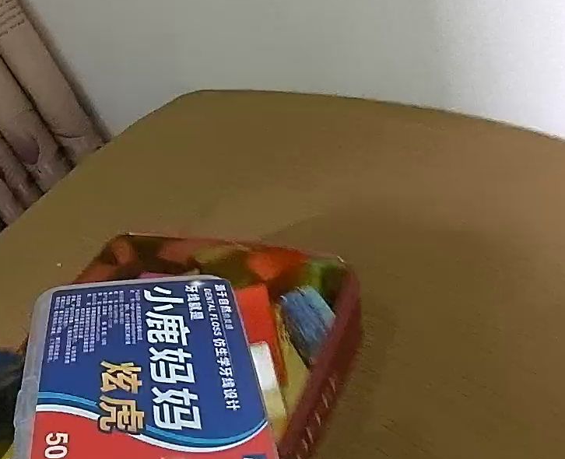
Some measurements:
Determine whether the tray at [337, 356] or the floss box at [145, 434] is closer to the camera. Weighing the tray at [337, 356] against the floss box at [145, 434] for camera distance, the nearer is the floss box.
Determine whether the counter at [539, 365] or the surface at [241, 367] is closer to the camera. Weighing the counter at [539, 365] against the surface at [241, 367] for camera distance, the nearer is the surface at [241, 367].
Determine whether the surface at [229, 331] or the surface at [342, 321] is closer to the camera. Weighing the surface at [229, 331] against the surface at [342, 321] for camera distance, the nearer is the surface at [229, 331].
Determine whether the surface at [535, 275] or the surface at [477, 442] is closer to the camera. Weighing the surface at [535, 275] against the surface at [477, 442] for camera distance, the nearer is the surface at [477, 442].
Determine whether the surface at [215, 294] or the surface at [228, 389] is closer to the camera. Weighing the surface at [215, 294] against the surface at [228, 389] for camera distance, the nearer is the surface at [228, 389].
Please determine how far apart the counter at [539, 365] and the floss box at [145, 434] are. The counter at [539, 365] and the floss box at [145, 434] are 252mm apart.
